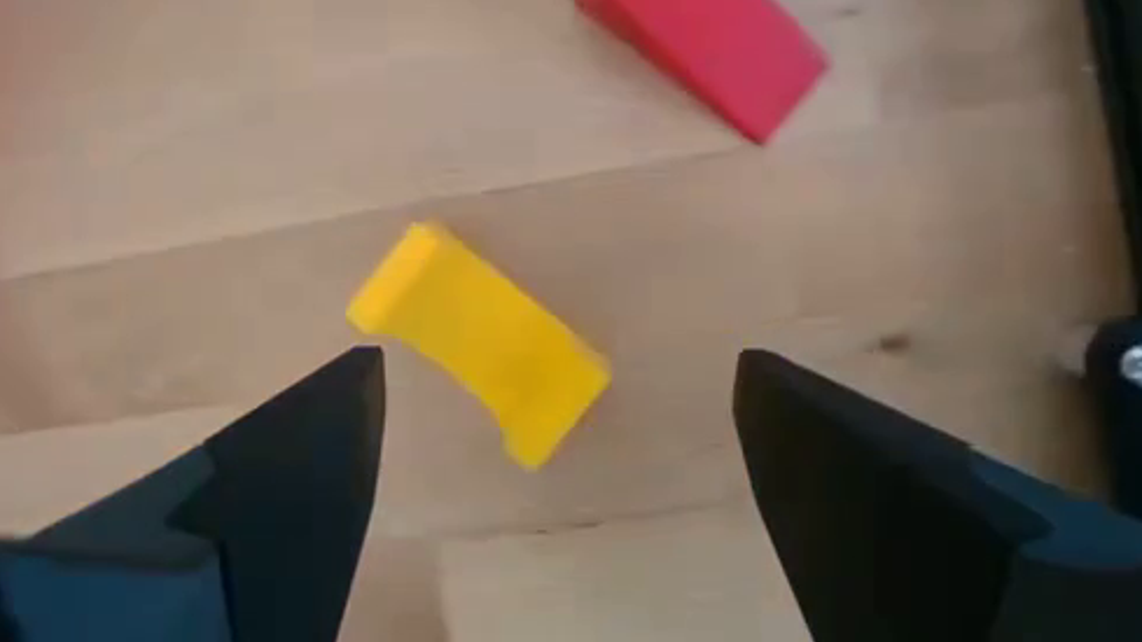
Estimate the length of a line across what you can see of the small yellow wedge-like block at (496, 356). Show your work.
Physical size ≈ 5.8 cm
Endpoints: (382, 263), (575, 421)
Size in pixels = √((575 − 382)² + (421 − 263)²) = 249 px
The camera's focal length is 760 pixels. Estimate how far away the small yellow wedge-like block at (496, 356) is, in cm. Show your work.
Distance = focal length × physical size / size in pixels = 760 × 5.8 / 249 = 17.7 cm
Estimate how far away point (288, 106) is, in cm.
21.1
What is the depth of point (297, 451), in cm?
7.0
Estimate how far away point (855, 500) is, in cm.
7.6
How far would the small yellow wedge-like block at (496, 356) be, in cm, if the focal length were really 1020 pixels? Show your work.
Distance = focal length × physical size / size in pixels = 1020 × 5.8 / 249 = 23.8 cm
